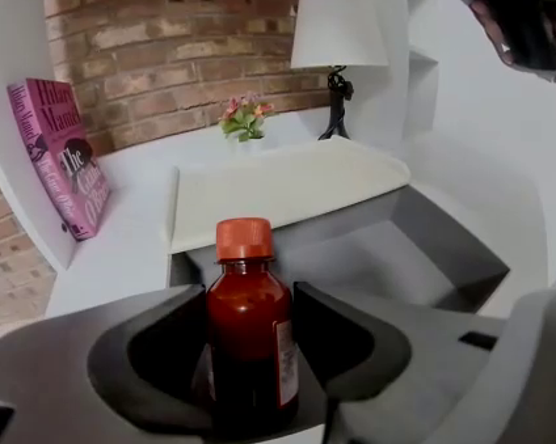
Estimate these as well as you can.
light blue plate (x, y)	Light blue plate not visible
